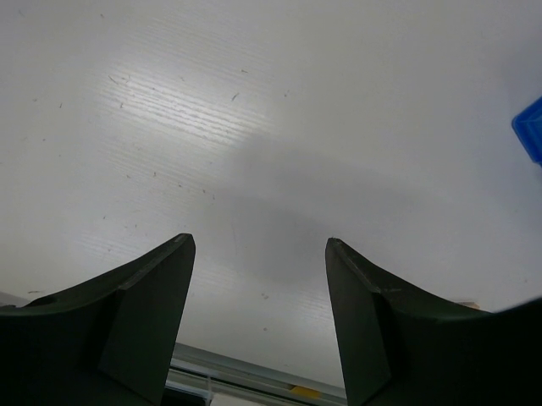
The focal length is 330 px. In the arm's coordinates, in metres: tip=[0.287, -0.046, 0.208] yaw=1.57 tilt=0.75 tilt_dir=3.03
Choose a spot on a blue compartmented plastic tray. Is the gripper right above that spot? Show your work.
Blue compartmented plastic tray: at (528, 122)
Spot straight below the gripper: (246, 195)
Gap right in the picture ≈ 0.278 m
Gap up in the picture ≈ 0.076 m
Picture right, in the arm's axes = (cos(yaw), sin(yaw)) = (cos(1.57), sin(1.57)) = (0.001, 1.000)
Picture up, in the arm's axes = (-sin(yaw), cos(yaw)) = (-1.000, 0.001)
Move = gap right × picture right + gap up × picture up = 0.278 × (0.001, 1.000) + 0.076 × (-1.000, 0.001) = (-0.076, 0.278) m
New position = tip + move = (0.287, -0.046) + (-0.076, 0.278) = (0.211, 0.232) m
Distance to move = √((-0.076)² + 0.278²) = 0.288 m
Lined up (within 0.02 m)? 0.288 ≥ 0.02, so no
